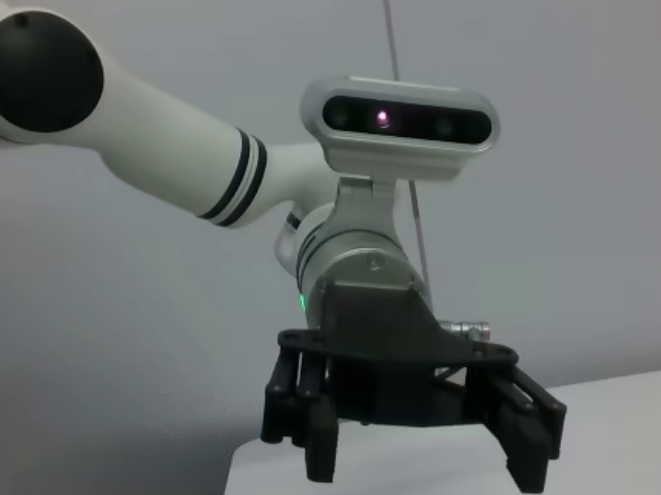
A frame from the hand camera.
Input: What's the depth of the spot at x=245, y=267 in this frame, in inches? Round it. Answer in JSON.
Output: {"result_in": 34}
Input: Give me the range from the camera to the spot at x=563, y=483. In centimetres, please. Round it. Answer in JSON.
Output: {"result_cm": 68}
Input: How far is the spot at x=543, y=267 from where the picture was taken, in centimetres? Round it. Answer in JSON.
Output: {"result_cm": 87}
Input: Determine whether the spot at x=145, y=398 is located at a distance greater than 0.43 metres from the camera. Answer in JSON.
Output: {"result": true}
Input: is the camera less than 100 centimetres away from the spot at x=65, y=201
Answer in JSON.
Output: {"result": true}
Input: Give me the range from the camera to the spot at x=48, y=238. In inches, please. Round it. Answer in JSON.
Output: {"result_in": 33}
